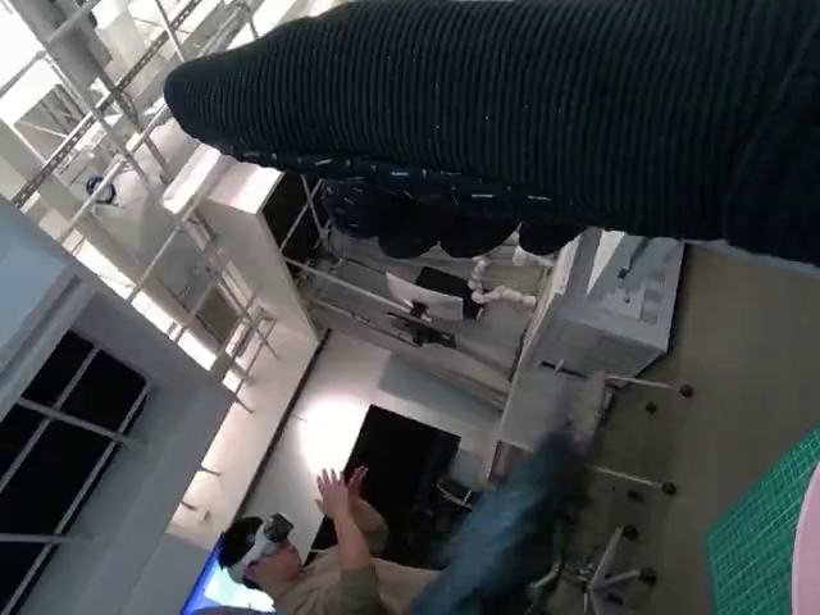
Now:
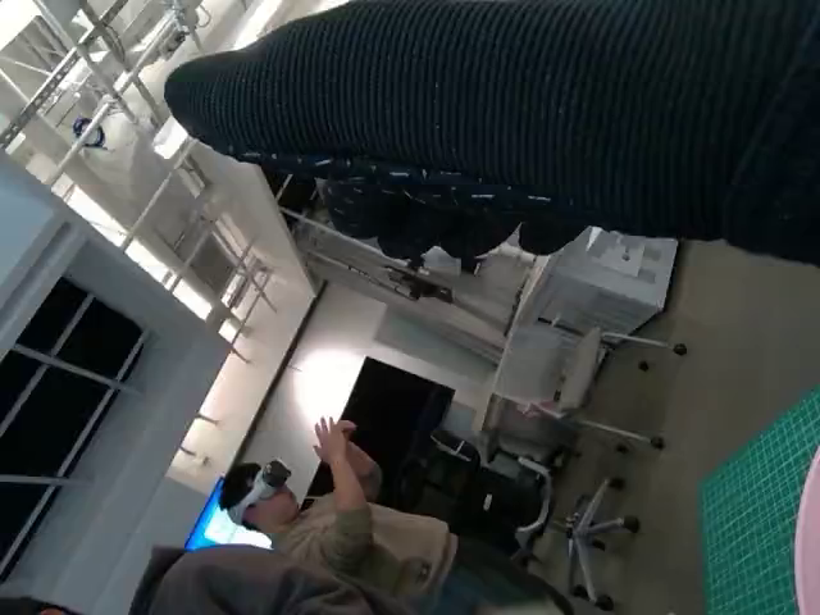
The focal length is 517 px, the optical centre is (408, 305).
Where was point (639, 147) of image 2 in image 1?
on the gripper
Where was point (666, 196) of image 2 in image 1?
on the gripper
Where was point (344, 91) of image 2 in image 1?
moved
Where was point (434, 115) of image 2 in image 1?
moved
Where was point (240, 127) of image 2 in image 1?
on the gripper
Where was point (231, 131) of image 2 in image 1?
on the gripper
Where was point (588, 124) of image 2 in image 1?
on the gripper
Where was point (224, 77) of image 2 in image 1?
on the gripper
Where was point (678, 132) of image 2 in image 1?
on the gripper
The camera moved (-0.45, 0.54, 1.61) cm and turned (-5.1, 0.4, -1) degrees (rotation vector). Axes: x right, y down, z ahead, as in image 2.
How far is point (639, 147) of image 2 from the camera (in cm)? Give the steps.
Match in image 1: it moves with the camera, so can't triangulate
Depth by eye ≈ 6.5 cm
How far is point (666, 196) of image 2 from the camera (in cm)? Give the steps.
Match in image 1: it moves with the camera, so can't triangulate
Depth by eye ≈ 6.6 cm
